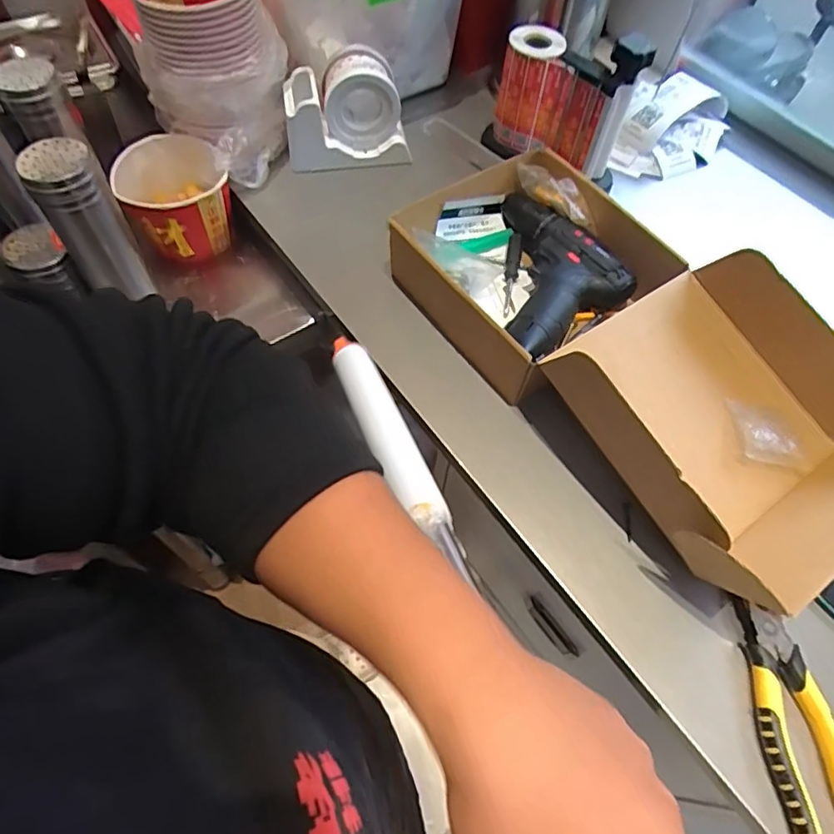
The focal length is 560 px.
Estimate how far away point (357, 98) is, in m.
0.64
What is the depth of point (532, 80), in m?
0.64
